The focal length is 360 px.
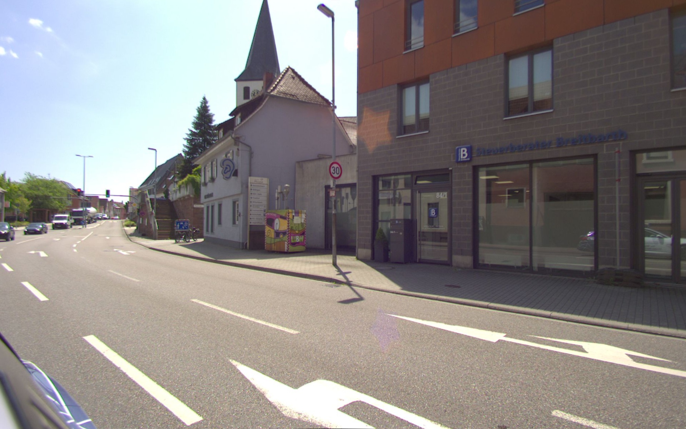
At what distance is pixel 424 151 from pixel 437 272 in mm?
3976

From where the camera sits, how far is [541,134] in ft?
30.5

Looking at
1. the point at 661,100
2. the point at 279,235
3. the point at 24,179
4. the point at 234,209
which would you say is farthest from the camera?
the point at 24,179

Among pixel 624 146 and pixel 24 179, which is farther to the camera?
pixel 24 179

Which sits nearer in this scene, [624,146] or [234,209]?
[624,146]

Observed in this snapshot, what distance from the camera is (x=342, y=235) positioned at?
61.9ft

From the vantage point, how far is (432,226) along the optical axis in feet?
37.7

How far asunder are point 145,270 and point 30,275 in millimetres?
2751

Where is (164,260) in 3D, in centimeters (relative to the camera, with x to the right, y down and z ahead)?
(-701, 185, 1444)

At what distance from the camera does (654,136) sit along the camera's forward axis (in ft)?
25.7

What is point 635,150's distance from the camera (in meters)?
8.18

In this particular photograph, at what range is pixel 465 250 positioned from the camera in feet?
34.4

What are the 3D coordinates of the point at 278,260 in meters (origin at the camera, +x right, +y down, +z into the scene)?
(-2.13, 1.67, 12.90)

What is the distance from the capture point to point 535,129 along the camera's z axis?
9373 millimetres

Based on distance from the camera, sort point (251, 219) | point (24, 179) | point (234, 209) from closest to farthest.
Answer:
point (251, 219)
point (234, 209)
point (24, 179)

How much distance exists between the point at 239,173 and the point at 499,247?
12499mm

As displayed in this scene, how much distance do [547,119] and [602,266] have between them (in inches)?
149

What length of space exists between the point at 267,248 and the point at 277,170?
4.38 meters

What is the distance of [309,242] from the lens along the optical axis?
59.6 feet

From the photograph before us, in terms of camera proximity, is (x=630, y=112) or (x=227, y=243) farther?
(x=227, y=243)

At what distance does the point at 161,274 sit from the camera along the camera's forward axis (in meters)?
9.91

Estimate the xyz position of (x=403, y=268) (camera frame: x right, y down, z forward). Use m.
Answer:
(1.92, 1.57, 10.42)

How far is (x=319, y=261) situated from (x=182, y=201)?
2955cm
